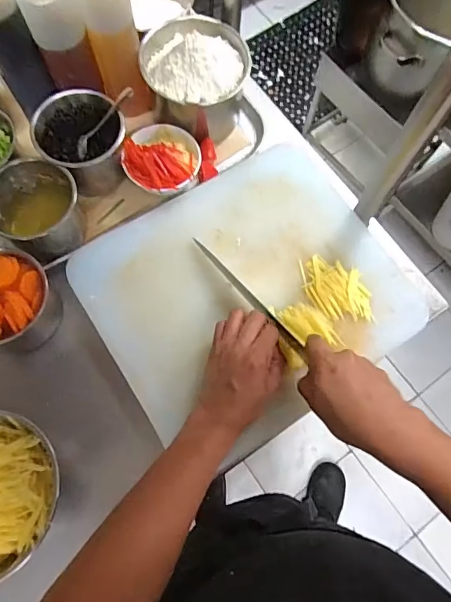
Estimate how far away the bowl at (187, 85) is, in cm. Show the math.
Edges: (198, 14), (198, 139)
Physical span ≈ 18.5 cm
Apparent span = 139 - 14 = 125 px
Focal length ≈ 420 px
Depth = focal length · physical span / apparent span = 420 · 18.5 / 125 = 62.2 cm
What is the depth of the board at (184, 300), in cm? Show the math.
Edges: (126, 382), (363, 222)
Physical span ≈ 38.7 cm
Apparent span = √((363 - 126)² + (382 - 222)²) = 286 px
Depth = focal length · physical span / apparent span = 420 · 38.7 / 286 = 56.8 cm
